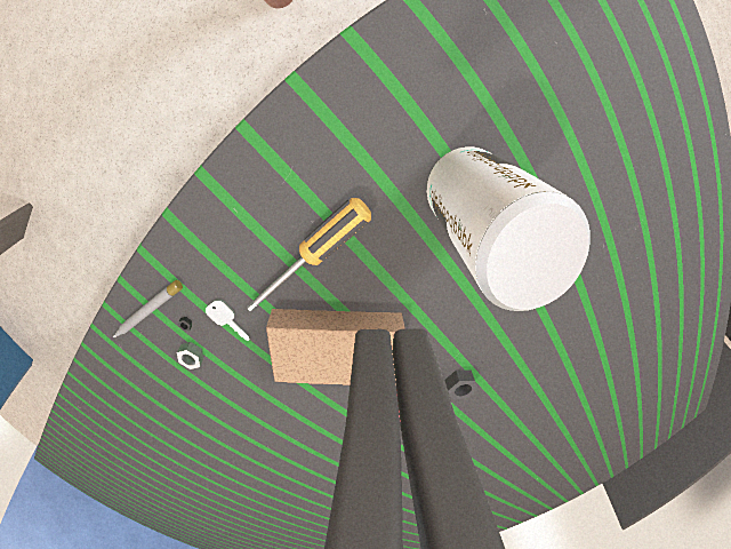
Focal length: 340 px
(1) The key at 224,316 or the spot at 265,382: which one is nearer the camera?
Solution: the key at 224,316
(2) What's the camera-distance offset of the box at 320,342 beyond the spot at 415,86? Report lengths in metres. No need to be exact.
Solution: 0.08 m
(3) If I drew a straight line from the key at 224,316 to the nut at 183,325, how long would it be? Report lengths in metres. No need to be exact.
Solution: 0.05 m
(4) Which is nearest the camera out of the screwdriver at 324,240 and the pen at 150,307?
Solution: the screwdriver
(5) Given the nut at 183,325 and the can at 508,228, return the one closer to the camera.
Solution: the can
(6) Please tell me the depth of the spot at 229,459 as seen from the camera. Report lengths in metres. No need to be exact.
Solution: 0.45 m
